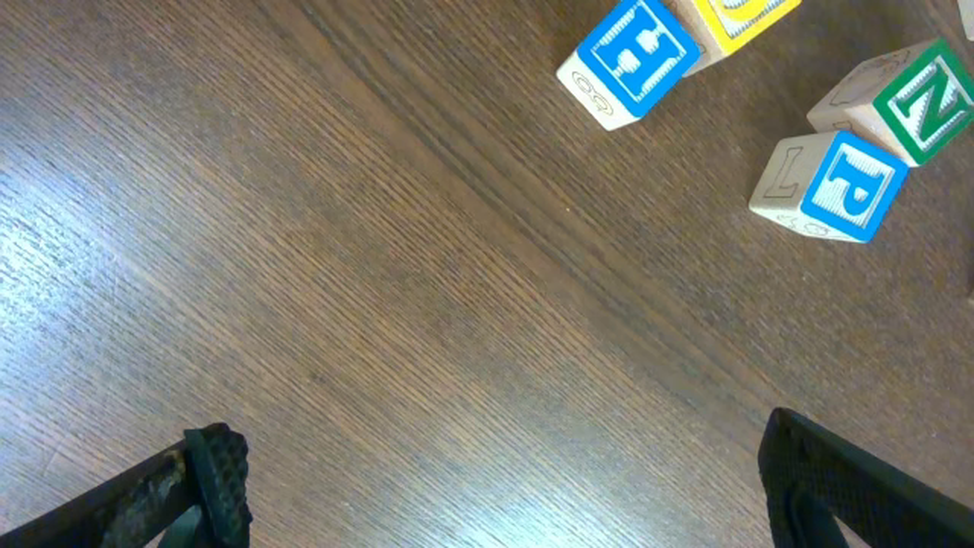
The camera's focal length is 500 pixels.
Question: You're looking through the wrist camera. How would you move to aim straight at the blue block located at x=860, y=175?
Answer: 0.127 m to the right and 0.029 m up should do it.

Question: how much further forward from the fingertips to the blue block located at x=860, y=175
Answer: The blue block located at x=860, y=175 is 0.094 m ahead.

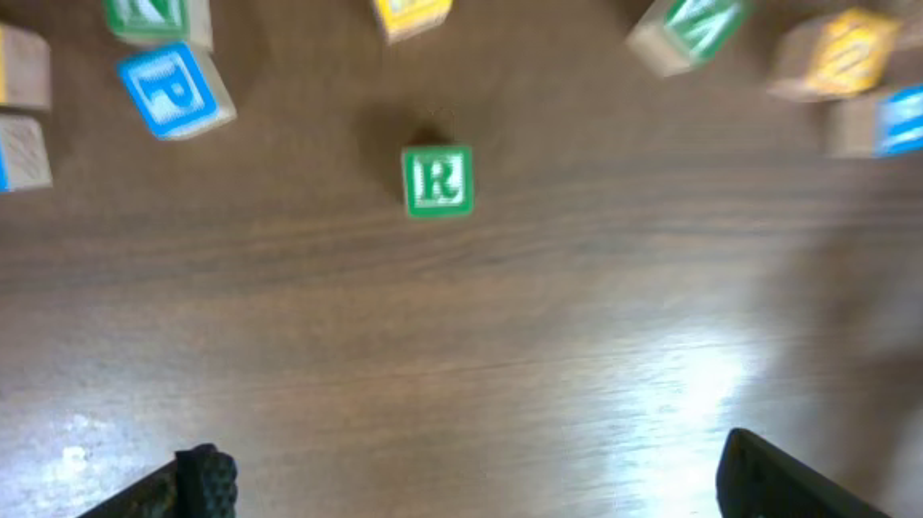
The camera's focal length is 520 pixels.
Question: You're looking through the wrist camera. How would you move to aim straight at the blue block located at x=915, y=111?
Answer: 0.232 m to the right and 0.039 m up should do it.

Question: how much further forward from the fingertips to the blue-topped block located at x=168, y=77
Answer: The blue-topped block located at x=168, y=77 is 0.159 m ahead.

